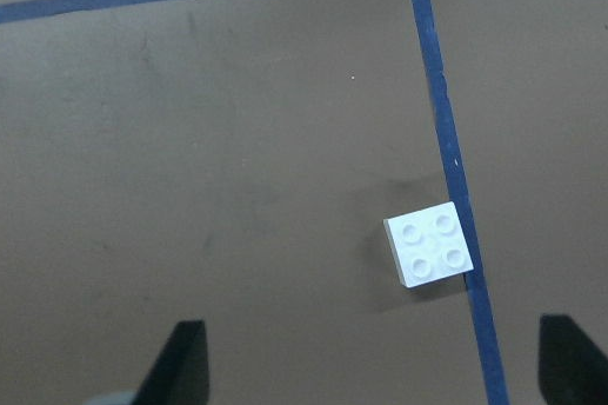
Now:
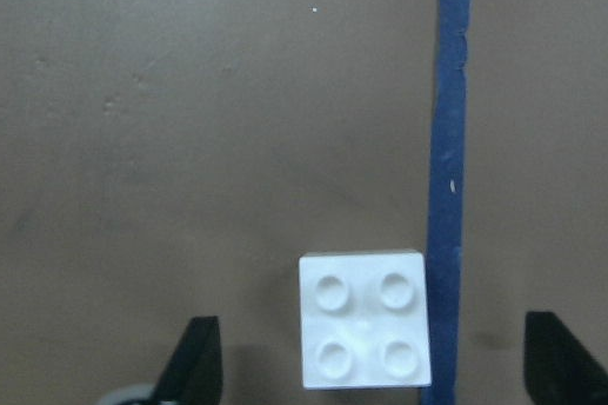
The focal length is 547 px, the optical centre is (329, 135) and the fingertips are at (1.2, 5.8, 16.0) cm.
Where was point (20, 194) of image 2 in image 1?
[203, 226]
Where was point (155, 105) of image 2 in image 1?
[272, 154]
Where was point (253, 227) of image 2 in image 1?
[348, 212]
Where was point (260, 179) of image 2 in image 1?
[344, 183]
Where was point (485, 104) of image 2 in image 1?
[463, 112]
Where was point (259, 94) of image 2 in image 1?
[332, 134]
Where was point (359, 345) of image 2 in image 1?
[432, 257]
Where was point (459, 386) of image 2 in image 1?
[486, 271]
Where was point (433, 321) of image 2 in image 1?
[465, 237]
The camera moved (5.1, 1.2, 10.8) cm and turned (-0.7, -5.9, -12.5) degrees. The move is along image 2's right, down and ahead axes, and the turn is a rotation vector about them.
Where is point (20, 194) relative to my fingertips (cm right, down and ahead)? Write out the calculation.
Same point in image 1: (203, 226)
Lens distortion: small
Corrected for the turn = (203, 226) rotated by (0.7, 5.9, 12.5) degrees = (245, 195)
Disparity in x = 245 − 20 = 225 px
Pixels from centre = 245 − 329 = -84 px
Depth = (focal length × move right − pixels from centre × move ahead) ÷ disparity = (547 × 5.1 − (-84) × 10.8) ÷ 225 = (2789.7 − (-907.2)) ÷ 225 = 3696.9 ÷ 225 = 16.4 cm
Right of the camera = (x − centre x) × depth ÷ focal length = (20 − 329) × 16.4 ÷ 547 = -9.3 cm
Down from the camera = (y − centre y) × depth ÷ focal length = (194 − 135) × 16.4 ÷ 547 = 1.8 cm
Offset = (right, down, depth) − fingertips = (-9.3, 1.8, 16.4) − (1.2, 5.8, 16.0) = (-10.5, -4.0, 0.4) cm
Between the fingers? no
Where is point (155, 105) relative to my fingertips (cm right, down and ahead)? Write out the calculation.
Same point in image 1: (272, 154)
Lens distortion: small
Corrected for the turn = (272, 154) rotated by (0.7, 5.9, 12.5) degrees = (326, 141)
Disparity in x = 326 − 155 = 171 px
Pixels from centre = 326 − 329 = -3 px
Depth = (focal length × move right − pixels from centre × move ahead) ÷ disparity = (547 × 5.1 − (-3) × 10.8) ÷ 171 = (2789.7 − (-32.4)) ÷ 171 = 2822.1 ÷ 171 = 16.5 cm
Right of the camera = (x − centre x) × depth ÷ focal length = (155 − 329) × 16.5 ÷ 547 = -5.2 cm
Down from the camera = (y − centre y) × depth ÷ focal length = (105 − 135) × 16.5 ÷ 547 = -0.9 cm
Offset = (right, down, depth) − fingertips = (-5.2, -0.9, 16.5) − (1.2, 5.8, 16.0) = (-6.4, -6.7, 0.5) cm
Between the fingers? no
